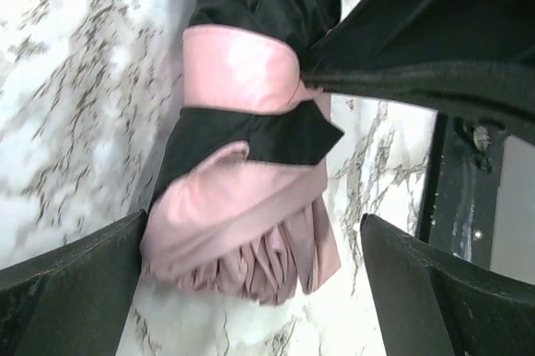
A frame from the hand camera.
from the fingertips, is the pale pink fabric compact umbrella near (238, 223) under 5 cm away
yes
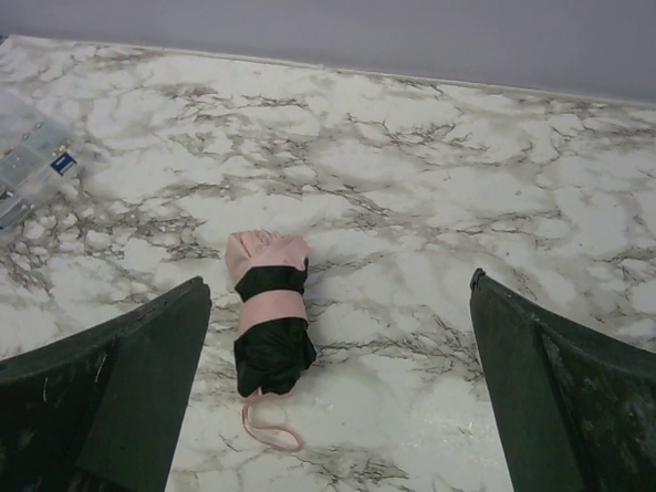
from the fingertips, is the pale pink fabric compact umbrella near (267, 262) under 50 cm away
yes
